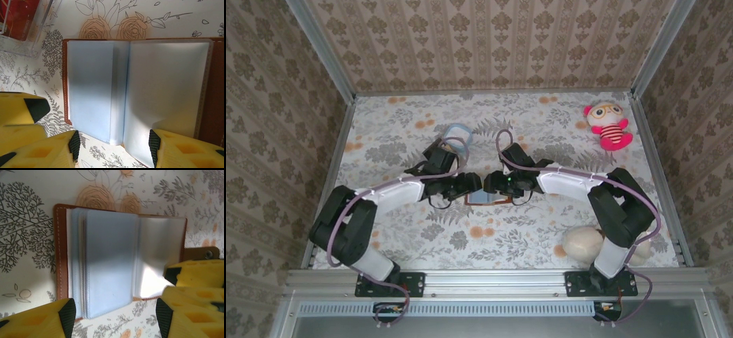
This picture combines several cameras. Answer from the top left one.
- Going by depth from the camera, is point [113, 23] the nearer one relative to point [169, 96]? Return a boolean.
- false
- What is the distance between the camera and point [99, 32]? Don't use digits.
- thirteen centimetres
- Estimate how far from the lens point [85, 47] is. Don't use digits.
- twelve centimetres
- closer to camera: point [104, 151] or point [97, 48]?
- point [97, 48]
